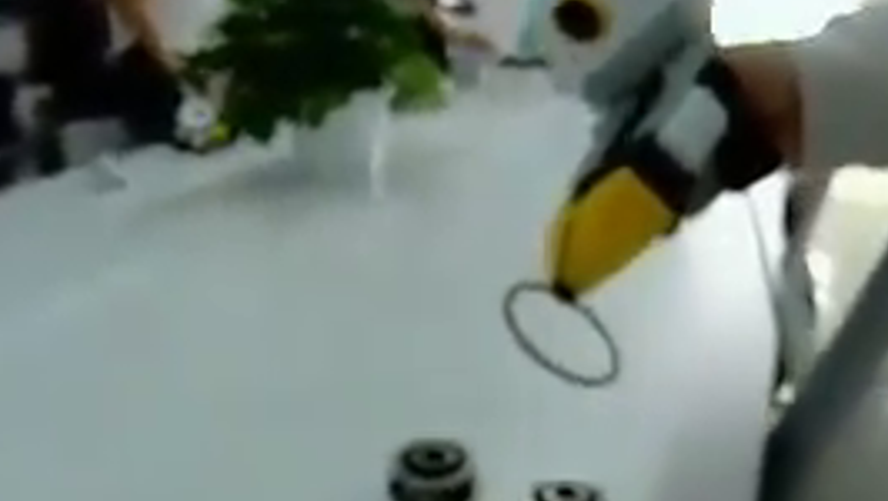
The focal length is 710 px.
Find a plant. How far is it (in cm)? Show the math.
Location: (292, 55)
Edge pixels: (188, 73), (421, 25)
Apparent span = √((421 − 188)² + (73 − 25)²) = 238 px
True span ≈ 32.6 cm
Depth = focal length × true span / apparent span = 710 × 32.6 / 238 = 97.3 cm
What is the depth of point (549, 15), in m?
0.300
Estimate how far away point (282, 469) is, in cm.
37.1
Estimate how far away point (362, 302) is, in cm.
58.7
